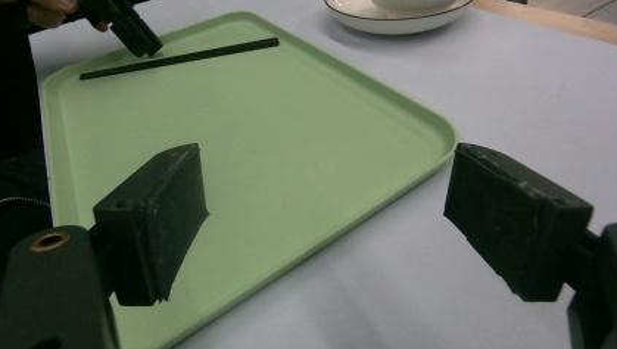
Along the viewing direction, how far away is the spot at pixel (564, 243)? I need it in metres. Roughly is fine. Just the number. 0.07
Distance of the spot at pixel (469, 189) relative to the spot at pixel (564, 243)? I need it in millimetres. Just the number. 28
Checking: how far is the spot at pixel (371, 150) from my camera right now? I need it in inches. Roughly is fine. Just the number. 10
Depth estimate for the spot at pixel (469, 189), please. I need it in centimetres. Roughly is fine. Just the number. 9
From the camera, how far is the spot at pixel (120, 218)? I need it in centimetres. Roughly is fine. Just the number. 7
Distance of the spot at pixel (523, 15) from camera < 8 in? no
